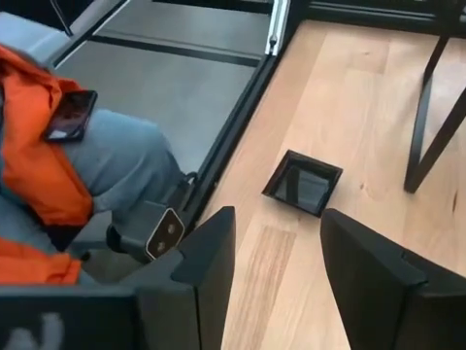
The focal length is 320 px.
how far till the fingertips are even with the square black dish located at (302, 183)
Don't use digits.
eight inches
